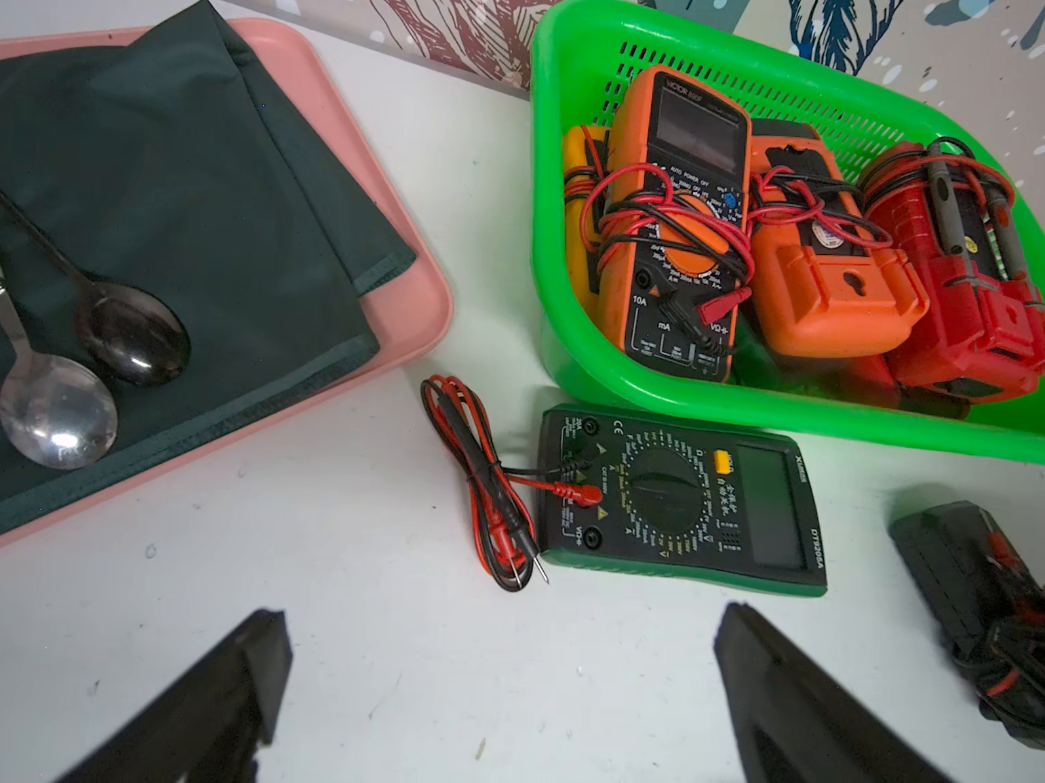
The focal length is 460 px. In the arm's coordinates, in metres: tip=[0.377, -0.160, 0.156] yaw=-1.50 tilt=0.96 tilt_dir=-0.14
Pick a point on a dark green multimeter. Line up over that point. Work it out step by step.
Dark green multimeter: at (679, 496)
Where the gripper would land: (422, 615)
Error right in the picture ≈ 0.132 m
Error up in the picture ≈ 0.053 m
Picture right, in the arm's axes = (cos(yaw), sin(yaw)) = (cos(-1.50), sin(-1.50)) = (0.071, -0.997)
Picture up, in the arm's axes = (-sin(yaw), cos(yaw)) = (0.997, 0.071)
Move = error right * picture right + error up * picture up = 0.132 * (0.071, -0.997) + 0.053 * (0.997, 0.071) = (0.062, -0.128) m
Goal = tip + move = (0.377, -0.160) + (0.062, -0.128) = (0.439, -0.288) m
Distance to move = sqrt(0.062^2 + (-0.128)^2) = 0.142 m
Lined up already (within 0.02 m)? 0.142 >= 0.02, so no
